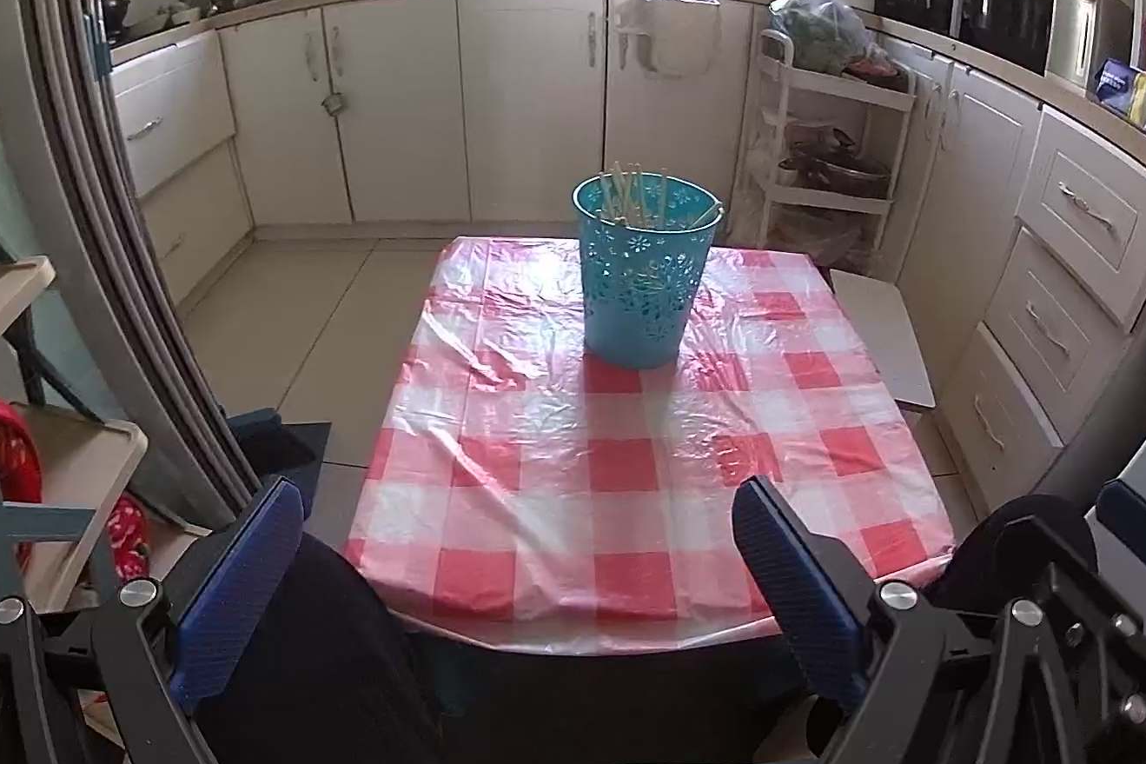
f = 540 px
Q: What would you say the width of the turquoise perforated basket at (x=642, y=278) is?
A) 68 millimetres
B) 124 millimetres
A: B) 124 millimetres
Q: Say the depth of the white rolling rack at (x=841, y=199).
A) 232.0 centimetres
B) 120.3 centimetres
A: B) 120.3 centimetres
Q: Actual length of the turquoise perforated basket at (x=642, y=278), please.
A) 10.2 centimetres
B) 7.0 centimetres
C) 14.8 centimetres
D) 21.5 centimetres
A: D) 21.5 centimetres
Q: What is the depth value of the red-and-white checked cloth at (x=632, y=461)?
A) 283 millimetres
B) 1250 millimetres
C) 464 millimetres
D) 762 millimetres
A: C) 464 millimetres
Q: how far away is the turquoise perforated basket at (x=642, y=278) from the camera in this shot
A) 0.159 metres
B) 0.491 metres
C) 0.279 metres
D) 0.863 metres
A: B) 0.491 metres
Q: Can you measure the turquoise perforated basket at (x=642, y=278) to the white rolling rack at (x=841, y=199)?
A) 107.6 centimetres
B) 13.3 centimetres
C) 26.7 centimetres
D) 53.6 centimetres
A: A) 107.6 centimetres
